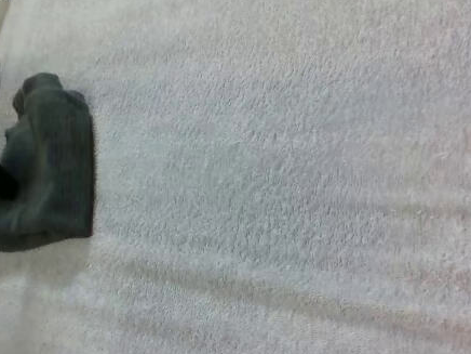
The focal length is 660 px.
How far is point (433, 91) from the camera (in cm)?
37.1
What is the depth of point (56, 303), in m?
0.538
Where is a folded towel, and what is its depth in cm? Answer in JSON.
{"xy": [50, 167], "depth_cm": 56.1}
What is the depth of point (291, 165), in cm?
42.2
